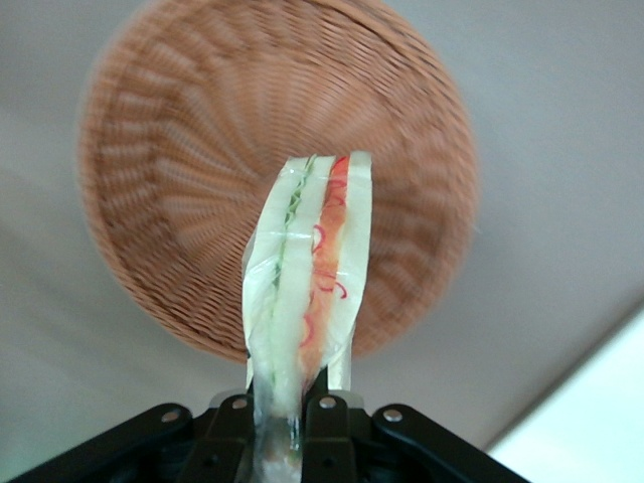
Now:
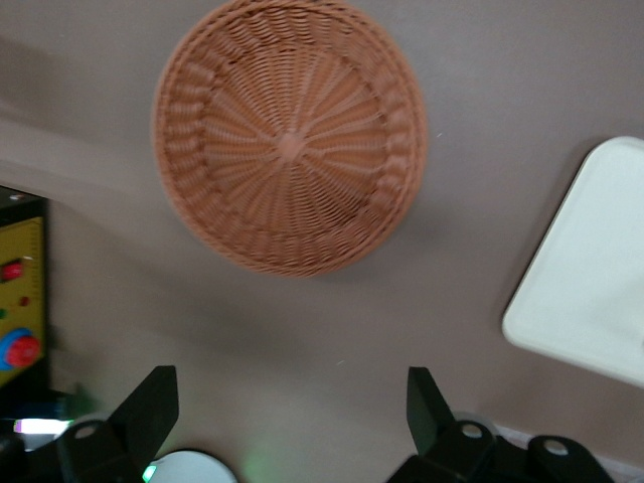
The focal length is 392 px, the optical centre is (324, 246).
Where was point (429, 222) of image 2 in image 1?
[430, 327]
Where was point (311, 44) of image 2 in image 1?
[341, 64]
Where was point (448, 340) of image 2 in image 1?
hidden
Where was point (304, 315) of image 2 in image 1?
hidden
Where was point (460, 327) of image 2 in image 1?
hidden
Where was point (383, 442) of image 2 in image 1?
out of view
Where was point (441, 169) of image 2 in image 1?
[465, 269]
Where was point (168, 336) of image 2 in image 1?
[64, 373]
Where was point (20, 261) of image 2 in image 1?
out of view
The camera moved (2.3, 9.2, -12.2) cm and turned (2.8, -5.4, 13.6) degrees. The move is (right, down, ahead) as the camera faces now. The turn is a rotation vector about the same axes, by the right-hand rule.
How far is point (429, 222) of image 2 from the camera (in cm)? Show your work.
In image 1: (430, 327)
Lens distortion: small
Without the rotation = (430, 327) rotated by (-2.8, 5.4, -13.6) degrees = (491, 317)
Parallax in y = 317 − 222 = 95 px
Pixels from centre = 317 − 246 = 71 px
Depth = (focal length × move down − pixels from centre × move ahead) ÷ parallax = (392 × 9.2 − 71 × (-12.2)) ÷ 95 = (3606.4 − (-866.2)) ÷ 95 = 4472.6 ÷ 95 = 47.1 cm
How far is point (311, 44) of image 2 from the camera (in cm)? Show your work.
In image 1: (341, 64)
Lens distortion: small
Without the rotation = (341, 64) rotated by (-2.8, 5.4, -13.6) degrees = (337, 83)
Parallax in y = 83 − 44 = 39 px
Pixels from centre = 83 − 246 = -163 px
Depth = (focal length × move down − pixels from centre × move ahead) ÷ parallax = (392 × 9.2 − (-163) × (-12.2)) ÷ 39 = (3606.4 − 1988.6) ÷ 39 = 1617.8 ÷ 39 = 41.5 cm
